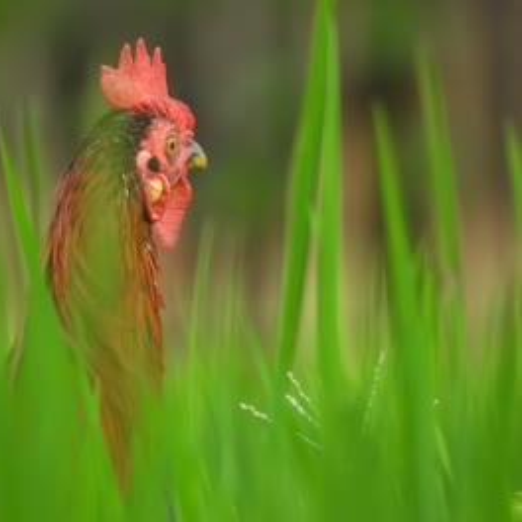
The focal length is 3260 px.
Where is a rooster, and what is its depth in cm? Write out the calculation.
Position in the image: (123, 238)
Edge pixels: (123, 491), (139, 40)
Size in the image = sqrt((139 - 123)^2 + (491 - 40)^2) = 451 px
True size ≈ 29.0 cm
Distance = focal length * true size / size in the image = 3260 * 29.0 / 451 = 209.6 cm
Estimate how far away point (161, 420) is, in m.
1.765
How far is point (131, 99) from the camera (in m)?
2.275
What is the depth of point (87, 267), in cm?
202.6
